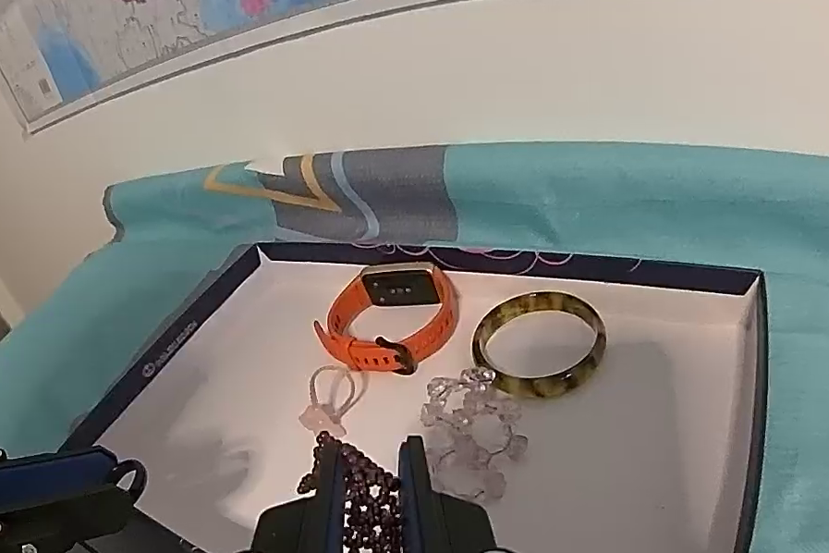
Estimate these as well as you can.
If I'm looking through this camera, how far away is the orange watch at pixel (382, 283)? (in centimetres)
30.2 cm, roughly.
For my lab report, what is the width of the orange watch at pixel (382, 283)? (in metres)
Best guess: 0.068 m.
